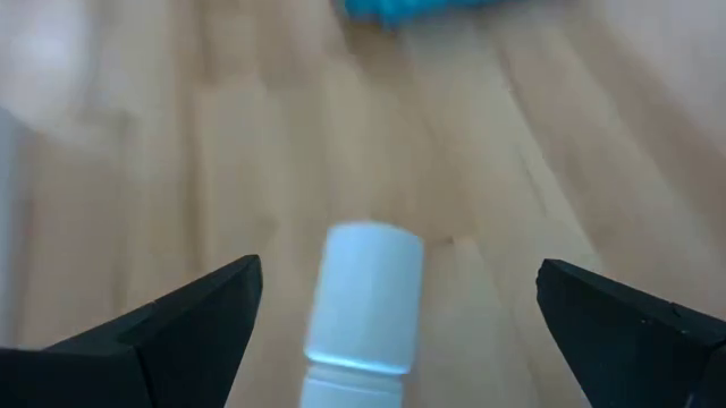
<question>Of the point at <693, 273> and the point at <25, 282>, which one is farther from the camera?</question>
<answer>point at <25, 282></answer>
<question>What's the depth to the point at <445, 375>, in meters? Number only.</question>
<answer>0.150</answer>
<question>Tell me the distance between the point at <658, 28> and the point at <25, 282>. [meters] Number only.</question>
<answer>0.381</answer>
